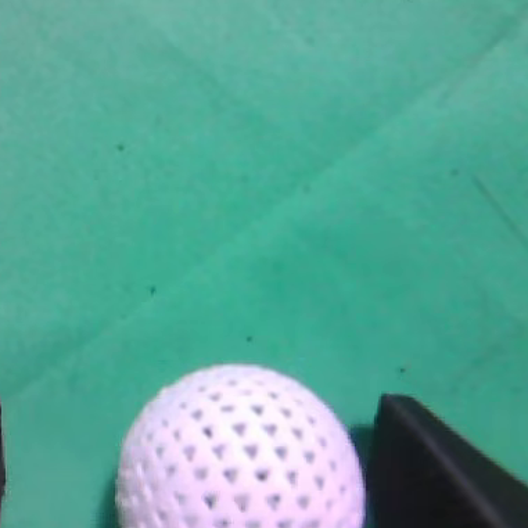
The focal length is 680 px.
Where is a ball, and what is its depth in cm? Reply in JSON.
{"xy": [240, 488], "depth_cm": 9.6}
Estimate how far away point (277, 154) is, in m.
0.13
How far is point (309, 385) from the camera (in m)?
0.13
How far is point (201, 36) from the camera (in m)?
0.13
